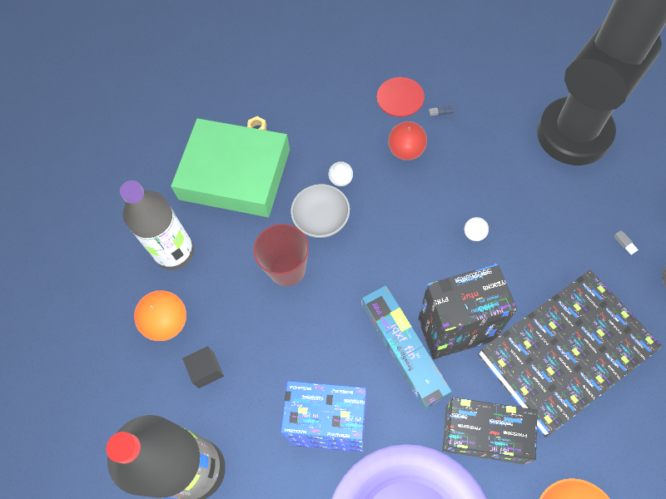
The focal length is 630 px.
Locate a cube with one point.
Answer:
(202, 367)

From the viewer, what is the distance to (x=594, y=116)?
1.009 meters

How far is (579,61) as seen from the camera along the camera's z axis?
91.5 centimetres

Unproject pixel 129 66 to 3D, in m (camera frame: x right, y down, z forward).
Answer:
(-0.401, -0.360, 1.236)

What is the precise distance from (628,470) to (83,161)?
103.5 centimetres

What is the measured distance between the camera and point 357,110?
1170 mm

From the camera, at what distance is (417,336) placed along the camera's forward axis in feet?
3.137

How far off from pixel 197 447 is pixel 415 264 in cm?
45.8

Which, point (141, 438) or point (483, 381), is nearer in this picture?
point (141, 438)

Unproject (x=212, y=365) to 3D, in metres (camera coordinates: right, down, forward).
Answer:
(-0.181, 0.175, 0.947)

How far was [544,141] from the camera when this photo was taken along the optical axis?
110.1cm

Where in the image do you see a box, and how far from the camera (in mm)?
[465, 310], 836 mm

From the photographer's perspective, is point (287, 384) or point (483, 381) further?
point (483, 381)

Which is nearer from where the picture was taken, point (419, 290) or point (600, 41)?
point (600, 41)

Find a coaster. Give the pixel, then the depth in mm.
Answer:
(400, 96), 1172 mm

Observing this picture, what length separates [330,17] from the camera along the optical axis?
1.262 m

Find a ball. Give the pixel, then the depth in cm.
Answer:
(340,174), 107.1 cm

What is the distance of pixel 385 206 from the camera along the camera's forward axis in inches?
42.80

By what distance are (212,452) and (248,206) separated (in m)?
0.406

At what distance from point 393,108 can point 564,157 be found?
1.033ft

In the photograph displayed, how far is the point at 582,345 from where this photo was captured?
0.945m
